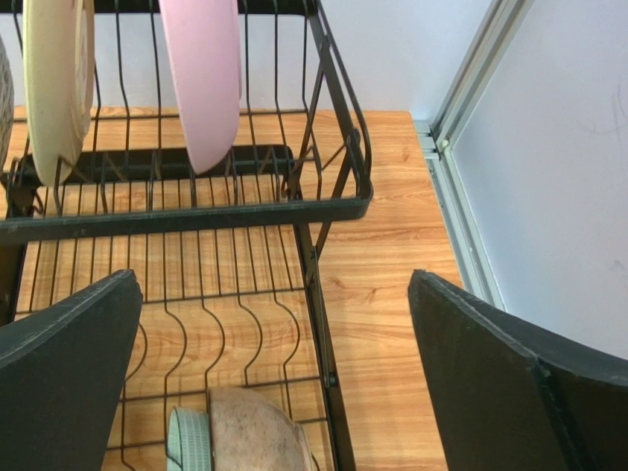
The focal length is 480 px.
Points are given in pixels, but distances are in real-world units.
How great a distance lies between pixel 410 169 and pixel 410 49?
0.146 meters

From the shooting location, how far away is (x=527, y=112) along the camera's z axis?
21.05 inches

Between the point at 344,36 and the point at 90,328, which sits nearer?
the point at 90,328

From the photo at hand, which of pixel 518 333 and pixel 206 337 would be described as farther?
pixel 206 337

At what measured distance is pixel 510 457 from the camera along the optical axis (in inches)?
3.48

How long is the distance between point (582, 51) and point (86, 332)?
19.57 inches

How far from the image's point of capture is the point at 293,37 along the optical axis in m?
0.557

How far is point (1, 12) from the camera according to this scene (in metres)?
0.332

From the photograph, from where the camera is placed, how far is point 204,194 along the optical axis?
1.798 ft

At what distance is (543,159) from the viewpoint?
0.514 m

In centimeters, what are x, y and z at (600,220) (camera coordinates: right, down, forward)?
(25.2, -1.3, 44.3)

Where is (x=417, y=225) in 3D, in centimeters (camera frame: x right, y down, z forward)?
(12.0, -1.2, 57.6)

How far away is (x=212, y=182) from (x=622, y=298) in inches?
16.39

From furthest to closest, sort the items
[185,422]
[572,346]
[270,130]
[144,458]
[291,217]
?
[270,130] → [144,458] → [185,422] → [291,217] → [572,346]

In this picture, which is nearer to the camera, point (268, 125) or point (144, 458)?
point (144, 458)

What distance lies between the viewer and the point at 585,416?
0.067 meters

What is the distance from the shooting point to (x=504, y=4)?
0.531 meters

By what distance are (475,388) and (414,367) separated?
1.302 ft

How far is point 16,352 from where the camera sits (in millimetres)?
80

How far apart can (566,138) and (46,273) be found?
20.95 inches

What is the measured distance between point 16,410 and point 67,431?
22 millimetres

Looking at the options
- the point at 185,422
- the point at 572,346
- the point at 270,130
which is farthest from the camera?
the point at 270,130

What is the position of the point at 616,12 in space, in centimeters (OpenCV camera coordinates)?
(25.4, -18.8, 41.9)
